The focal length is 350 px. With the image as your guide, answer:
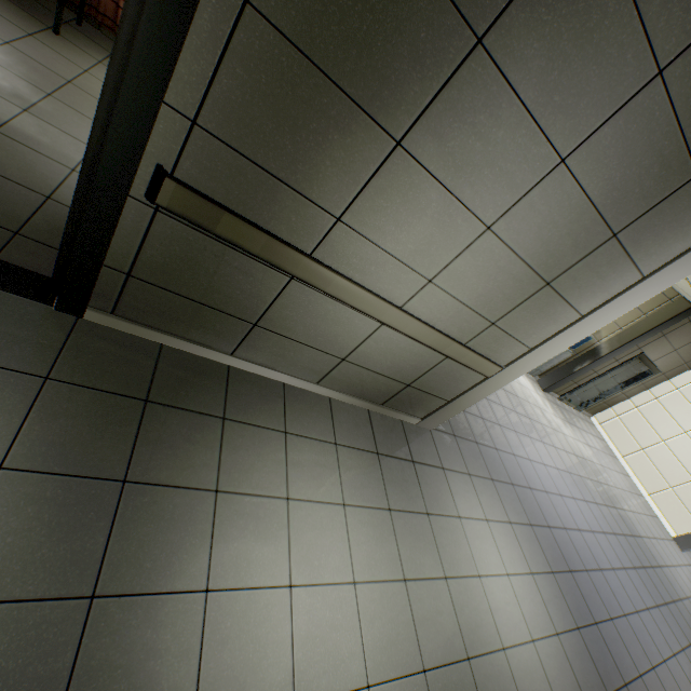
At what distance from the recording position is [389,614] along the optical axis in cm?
234

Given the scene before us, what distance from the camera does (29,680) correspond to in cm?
127

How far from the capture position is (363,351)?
288 centimetres

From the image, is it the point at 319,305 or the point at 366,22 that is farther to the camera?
the point at 319,305

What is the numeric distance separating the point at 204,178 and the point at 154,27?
0.56m

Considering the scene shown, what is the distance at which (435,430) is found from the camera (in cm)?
417

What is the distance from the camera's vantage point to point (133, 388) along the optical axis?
2143 mm

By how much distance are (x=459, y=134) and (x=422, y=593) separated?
10.1 ft

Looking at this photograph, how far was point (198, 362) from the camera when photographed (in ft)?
8.41

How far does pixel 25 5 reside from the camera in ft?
12.9

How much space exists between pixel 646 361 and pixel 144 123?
10.6 meters

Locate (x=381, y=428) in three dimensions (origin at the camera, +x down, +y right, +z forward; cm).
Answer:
(84, 37, 351)

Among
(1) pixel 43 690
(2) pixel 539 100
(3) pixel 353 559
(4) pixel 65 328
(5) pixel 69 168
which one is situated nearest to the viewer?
(1) pixel 43 690

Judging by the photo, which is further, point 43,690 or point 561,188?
point 561,188

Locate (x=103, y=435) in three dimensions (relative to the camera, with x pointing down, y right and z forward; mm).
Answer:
(492, -1322, 1885)

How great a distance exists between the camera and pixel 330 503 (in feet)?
8.43

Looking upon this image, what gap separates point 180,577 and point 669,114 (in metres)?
3.45

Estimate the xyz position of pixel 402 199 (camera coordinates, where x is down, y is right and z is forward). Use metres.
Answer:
(-0.82, 0.32, 1.93)

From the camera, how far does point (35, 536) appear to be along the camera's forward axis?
4.90 feet

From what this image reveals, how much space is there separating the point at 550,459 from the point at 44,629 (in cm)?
677

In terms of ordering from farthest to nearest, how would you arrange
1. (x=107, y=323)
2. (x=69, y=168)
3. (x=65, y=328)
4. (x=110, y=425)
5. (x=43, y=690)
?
(x=69, y=168), (x=107, y=323), (x=65, y=328), (x=110, y=425), (x=43, y=690)

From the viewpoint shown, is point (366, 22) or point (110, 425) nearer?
point (366, 22)

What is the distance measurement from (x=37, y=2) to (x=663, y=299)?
11360 mm
